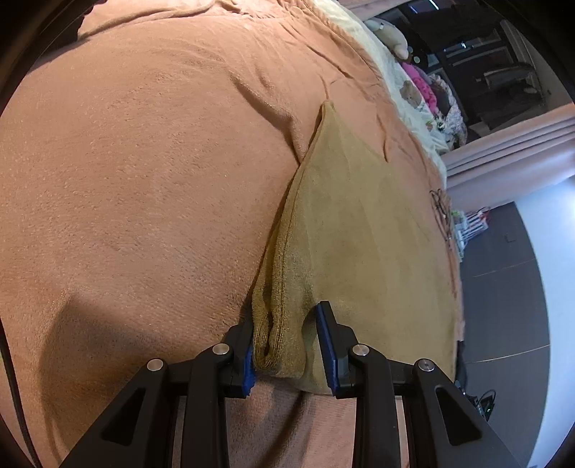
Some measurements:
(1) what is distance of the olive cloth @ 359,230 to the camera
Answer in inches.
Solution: 8.3 in.
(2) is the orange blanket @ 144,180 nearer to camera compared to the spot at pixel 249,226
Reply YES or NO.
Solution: YES.
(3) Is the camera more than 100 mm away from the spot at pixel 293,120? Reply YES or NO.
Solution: YES.
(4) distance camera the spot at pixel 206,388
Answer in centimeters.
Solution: 5.4 cm.
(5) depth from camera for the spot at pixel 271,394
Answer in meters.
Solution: 0.113 m.
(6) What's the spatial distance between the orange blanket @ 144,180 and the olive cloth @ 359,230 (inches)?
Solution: 7.4 in.
